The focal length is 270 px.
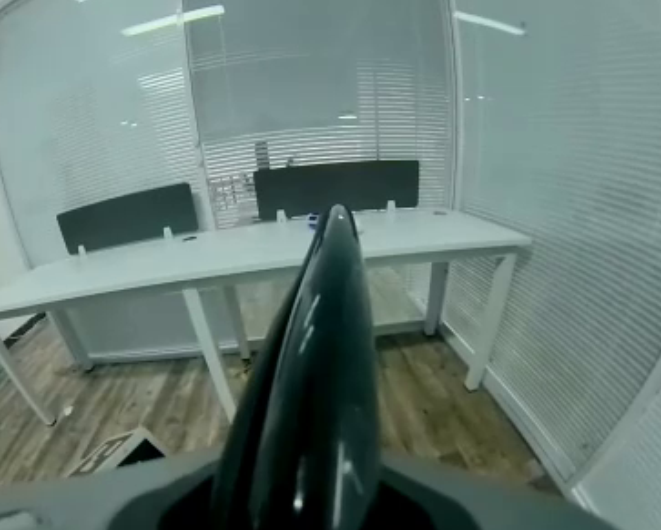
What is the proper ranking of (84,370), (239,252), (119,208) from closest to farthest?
(239,252)
(119,208)
(84,370)

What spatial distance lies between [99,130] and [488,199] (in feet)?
6.107

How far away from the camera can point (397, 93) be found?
1.240 metres

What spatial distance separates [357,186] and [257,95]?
2.037 feet

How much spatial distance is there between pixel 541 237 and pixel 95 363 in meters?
2.513

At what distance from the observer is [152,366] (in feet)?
4.600

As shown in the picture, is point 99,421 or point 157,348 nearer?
point 99,421

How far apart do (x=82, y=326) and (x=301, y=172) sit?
162.7cm

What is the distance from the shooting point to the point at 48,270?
978 mm

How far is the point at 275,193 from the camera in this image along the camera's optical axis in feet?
4.144

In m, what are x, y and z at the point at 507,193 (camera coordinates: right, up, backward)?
(0.735, 0.311, -1.063)

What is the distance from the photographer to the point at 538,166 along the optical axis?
880 mm

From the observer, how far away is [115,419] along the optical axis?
3.285 feet

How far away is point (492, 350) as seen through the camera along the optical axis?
119.5 centimetres

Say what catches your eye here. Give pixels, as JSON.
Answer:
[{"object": "backrest", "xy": [308, 370]}]

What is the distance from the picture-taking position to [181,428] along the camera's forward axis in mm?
1000

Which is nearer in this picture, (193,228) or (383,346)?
(193,228)

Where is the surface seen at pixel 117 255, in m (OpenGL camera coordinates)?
(-0.951, 0.070, -1.033)
